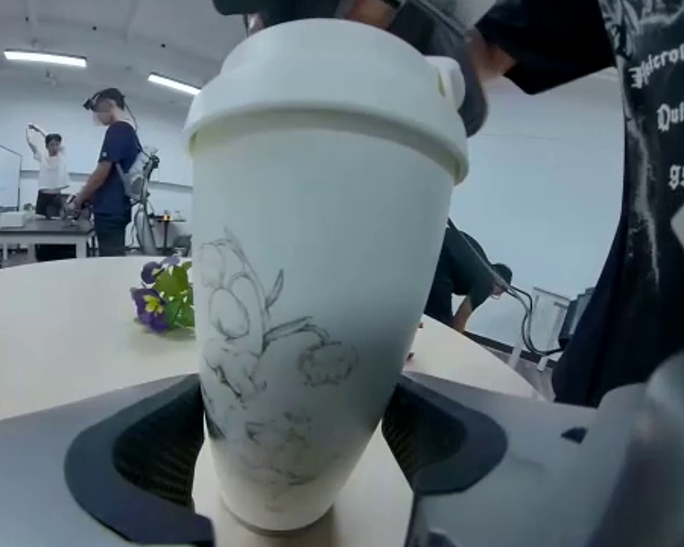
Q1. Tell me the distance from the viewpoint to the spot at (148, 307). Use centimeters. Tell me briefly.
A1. The spot at (148, 307) sits 21.6cm from the camera.

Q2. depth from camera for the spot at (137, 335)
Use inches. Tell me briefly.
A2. From the viewpoint of this photo, the spot at (137, 335) is 8.1in away.

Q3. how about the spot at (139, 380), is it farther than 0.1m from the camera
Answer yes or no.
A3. yes

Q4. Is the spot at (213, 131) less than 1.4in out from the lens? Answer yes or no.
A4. no

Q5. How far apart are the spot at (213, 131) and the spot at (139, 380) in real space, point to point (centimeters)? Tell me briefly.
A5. The spot at (213, 131) and the spot at (139, 380) sit about 21.6cm from each other.

